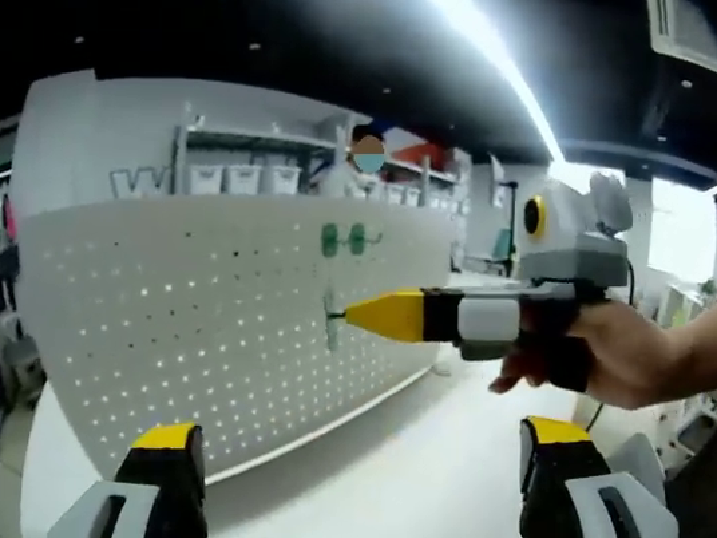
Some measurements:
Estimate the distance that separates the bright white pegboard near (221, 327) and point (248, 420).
0.5 feet.

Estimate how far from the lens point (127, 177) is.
6.0 feet.

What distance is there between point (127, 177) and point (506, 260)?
11.0 feet.

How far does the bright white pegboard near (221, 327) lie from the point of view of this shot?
0.9 feet.

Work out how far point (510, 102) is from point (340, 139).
7.7 feet.

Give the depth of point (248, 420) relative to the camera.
1.0 feet.

